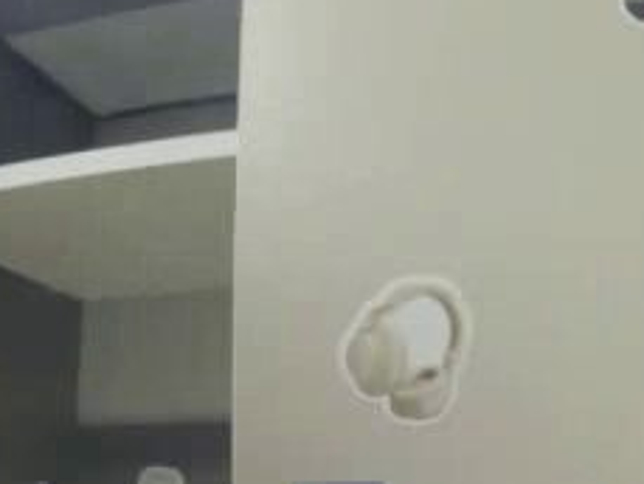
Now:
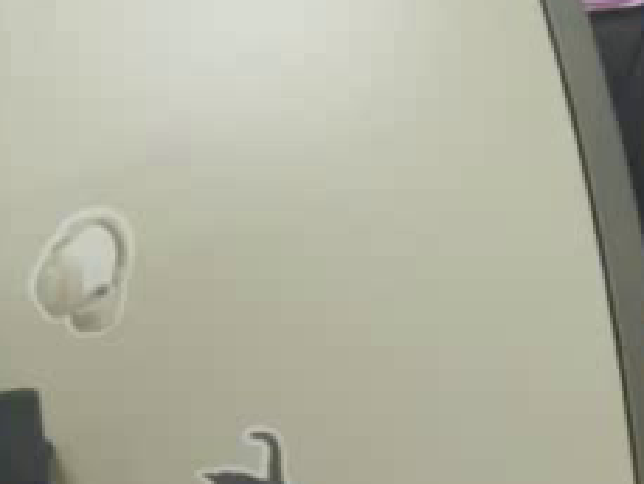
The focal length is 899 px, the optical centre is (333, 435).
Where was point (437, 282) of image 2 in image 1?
out of view
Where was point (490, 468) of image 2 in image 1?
out of view
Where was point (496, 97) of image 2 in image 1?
out of view
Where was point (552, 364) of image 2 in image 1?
out of view
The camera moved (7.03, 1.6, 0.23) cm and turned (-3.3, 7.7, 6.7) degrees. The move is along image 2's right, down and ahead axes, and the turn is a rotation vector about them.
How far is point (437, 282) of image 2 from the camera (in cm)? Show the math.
In image 1: out of view, so can't triangulate
Depth by eye ≈ 31.8 cm
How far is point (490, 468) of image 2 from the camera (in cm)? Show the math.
In image 1: out of view, so can't triangulate
Depth by eye ≈ 31.3 cm
